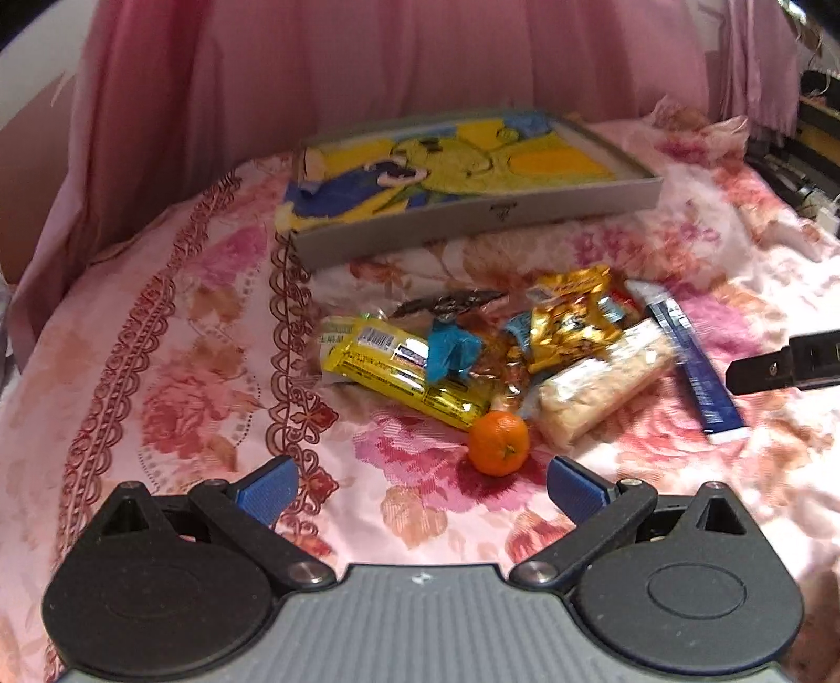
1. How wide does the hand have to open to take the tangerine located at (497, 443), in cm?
Approximately 3.7 cm.
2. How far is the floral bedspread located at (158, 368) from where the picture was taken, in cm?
Approximately 28.0 cm.
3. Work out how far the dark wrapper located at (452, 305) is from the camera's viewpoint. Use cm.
Approximately 28.4 cm.
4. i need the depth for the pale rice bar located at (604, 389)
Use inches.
Approximately 8.7 in.
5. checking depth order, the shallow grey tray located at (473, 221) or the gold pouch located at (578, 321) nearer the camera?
The gold pouch.
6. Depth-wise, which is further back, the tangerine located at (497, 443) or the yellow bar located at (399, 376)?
The yellow bar.
